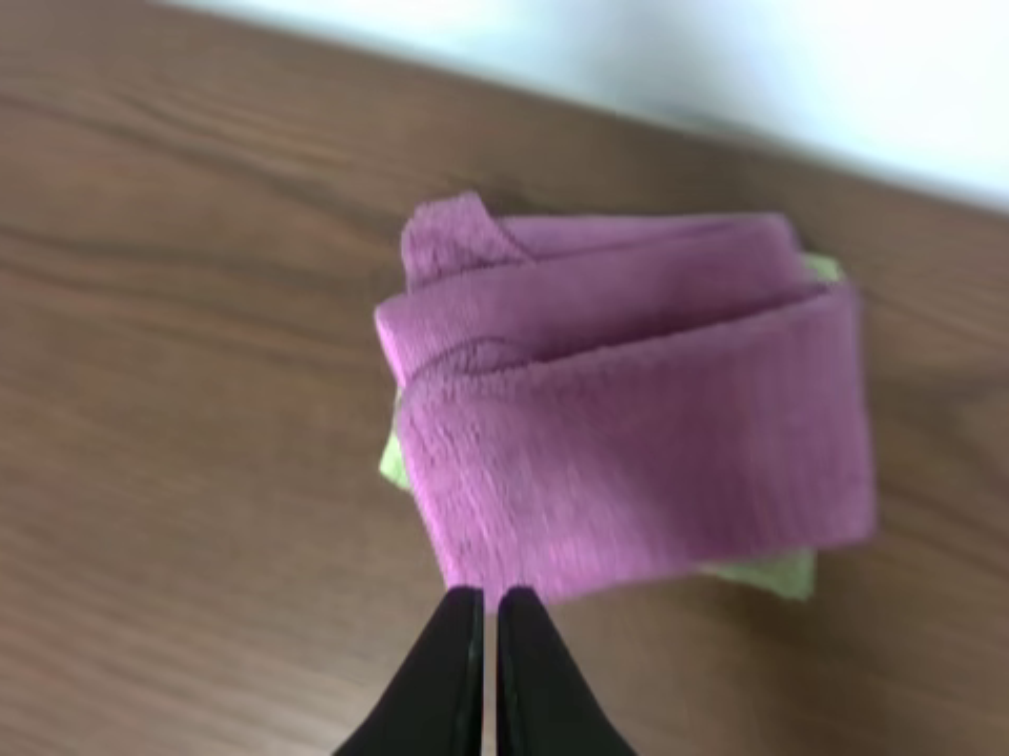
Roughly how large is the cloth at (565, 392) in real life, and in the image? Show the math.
Physical size ≈ 14.7 cm
Edge pixels: (400, 409), (858, 362)
Apparent size = sqrt((858 - 400)^2 + (409 - 362)^2) = 460 px
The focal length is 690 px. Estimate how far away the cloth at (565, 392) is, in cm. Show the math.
Depth = focal length * physical size / apparent size = 690 * 14.7 / 460 = 22.1 cm
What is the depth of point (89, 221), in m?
0.316
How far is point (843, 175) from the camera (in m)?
0.316
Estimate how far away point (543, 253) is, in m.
0.234
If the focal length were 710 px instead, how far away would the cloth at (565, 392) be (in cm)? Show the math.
Depth = focal length * physical size / apparent size = 710 * 14.7 / 460 = 22.7 cm
